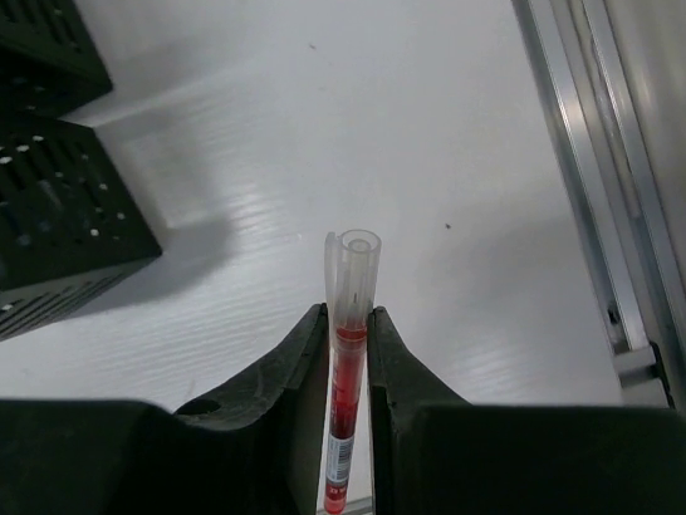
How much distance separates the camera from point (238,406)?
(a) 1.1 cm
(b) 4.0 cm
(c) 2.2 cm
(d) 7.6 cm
d
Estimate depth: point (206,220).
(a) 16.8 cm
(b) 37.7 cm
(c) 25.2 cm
c
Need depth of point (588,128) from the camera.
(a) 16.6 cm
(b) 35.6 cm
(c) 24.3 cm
c
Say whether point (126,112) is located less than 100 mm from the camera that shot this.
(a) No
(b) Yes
a
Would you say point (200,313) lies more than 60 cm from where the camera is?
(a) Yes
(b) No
b
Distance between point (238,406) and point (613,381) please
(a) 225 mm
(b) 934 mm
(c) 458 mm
a
